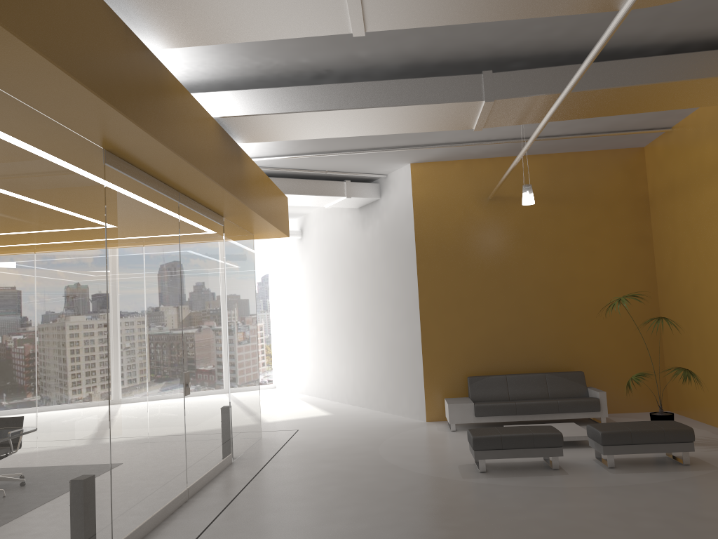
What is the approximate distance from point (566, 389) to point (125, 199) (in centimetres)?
753

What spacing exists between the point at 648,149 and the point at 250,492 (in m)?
8.48

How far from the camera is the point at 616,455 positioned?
744 cm

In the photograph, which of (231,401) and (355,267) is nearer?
(231,401)

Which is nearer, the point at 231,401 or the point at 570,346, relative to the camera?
the point at 231,401

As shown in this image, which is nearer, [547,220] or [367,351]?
[547,220]

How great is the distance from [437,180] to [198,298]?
5.26 meters

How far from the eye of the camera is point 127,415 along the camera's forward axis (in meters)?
5.25

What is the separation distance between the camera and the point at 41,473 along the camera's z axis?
3957 mm

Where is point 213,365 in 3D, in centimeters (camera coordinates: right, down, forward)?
(-180, 119, 770)

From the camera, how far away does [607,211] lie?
10.7 metres

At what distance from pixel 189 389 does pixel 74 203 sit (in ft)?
9.36

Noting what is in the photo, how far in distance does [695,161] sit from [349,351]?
24.5 ft

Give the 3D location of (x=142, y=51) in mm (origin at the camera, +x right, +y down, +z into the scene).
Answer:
(-1652, -1663, 4750)

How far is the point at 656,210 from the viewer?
10391mm

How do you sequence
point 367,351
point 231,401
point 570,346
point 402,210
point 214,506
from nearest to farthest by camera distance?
1. point 214,506
2. point 231,401
3. point 570,346
4. point 402,210
5. point 367,351

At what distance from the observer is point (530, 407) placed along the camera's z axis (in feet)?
31.1

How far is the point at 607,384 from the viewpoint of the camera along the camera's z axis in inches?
412

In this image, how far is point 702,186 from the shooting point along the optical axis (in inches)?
346

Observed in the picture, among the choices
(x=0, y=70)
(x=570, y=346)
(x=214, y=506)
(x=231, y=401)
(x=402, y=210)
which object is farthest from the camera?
(x=402, y=210)

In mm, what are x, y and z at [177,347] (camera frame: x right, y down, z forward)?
(-1899, 812, 6516)

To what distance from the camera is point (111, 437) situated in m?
4.94

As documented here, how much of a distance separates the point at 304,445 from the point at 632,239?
6469mm
